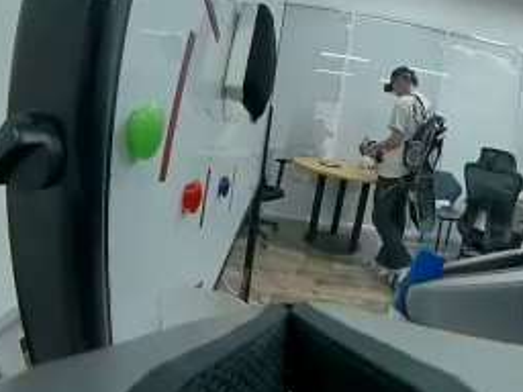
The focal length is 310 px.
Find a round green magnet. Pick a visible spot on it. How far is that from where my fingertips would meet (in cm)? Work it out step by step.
Where the fingertips would meet: at (303, 295), depth ≈ 11.0 cm
Round green magnet: at (146, 129), depth ≈ 14.1 cm
Ahead = object depth − fingertip depth = 14.1 − 11.0 = 3.1 cm
Right of the fingertips ≈ -7.4 cm
Down from the fingertips ≈ -6.5 cm
Distance = √(ahead² + right² + down²) = √(3.1² + (-7.4)² + (-6.5)²) = 10.3 cm
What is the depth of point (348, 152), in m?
3.296
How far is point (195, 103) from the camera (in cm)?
24.3
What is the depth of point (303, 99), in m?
3.284
